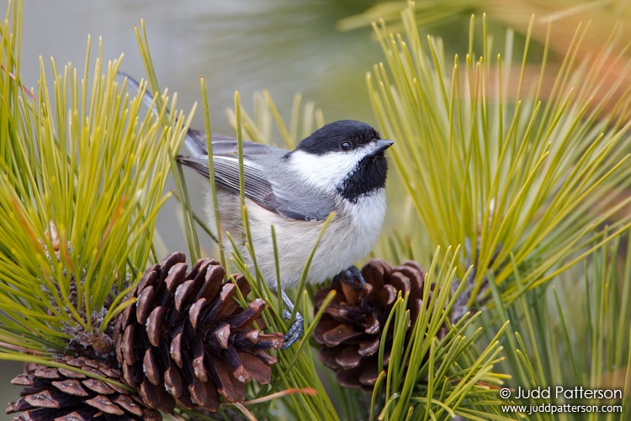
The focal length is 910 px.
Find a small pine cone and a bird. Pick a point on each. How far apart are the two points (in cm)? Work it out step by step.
Small pine cone: at (192, 337), depth ~ 29.3 cm
Bird: at (299, 201), depth ~ 40.8 cm
Offset across the image ~ 5.6 cm
Depth offset = 40.8 - 29.3 = 11.5 cm
Straight-line distance = sqrt(offset across the image**2 + depth offset**2) = sqrt(5.6**2 + 11.5**2) = 12.8 cm
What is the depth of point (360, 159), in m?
0.412
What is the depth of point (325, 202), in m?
0.410
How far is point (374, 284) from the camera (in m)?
0.338
